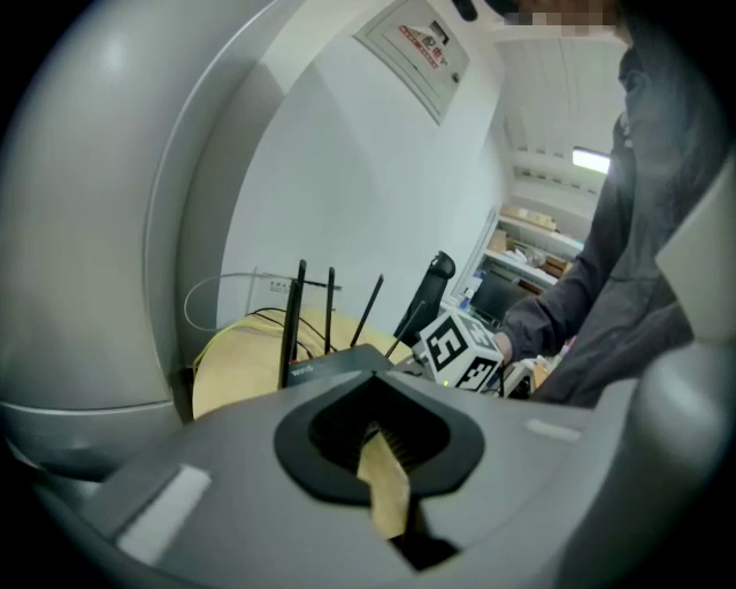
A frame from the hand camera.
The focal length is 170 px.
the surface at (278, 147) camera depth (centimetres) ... 31.8
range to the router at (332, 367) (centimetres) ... 30.7
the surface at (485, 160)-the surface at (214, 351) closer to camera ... surface at (214, 351)
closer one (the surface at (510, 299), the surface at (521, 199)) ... surface at (510, 299)
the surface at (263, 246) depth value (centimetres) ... 41.9
